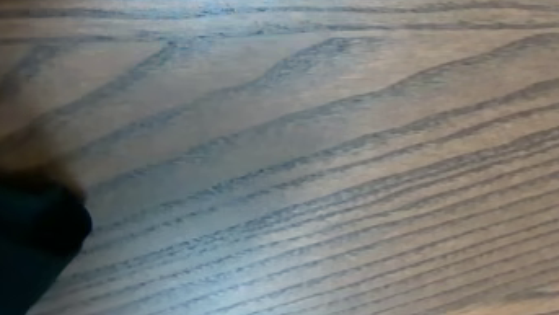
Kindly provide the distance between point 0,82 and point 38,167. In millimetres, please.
About 25 mm.

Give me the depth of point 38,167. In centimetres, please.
15.8 cm, roughly.

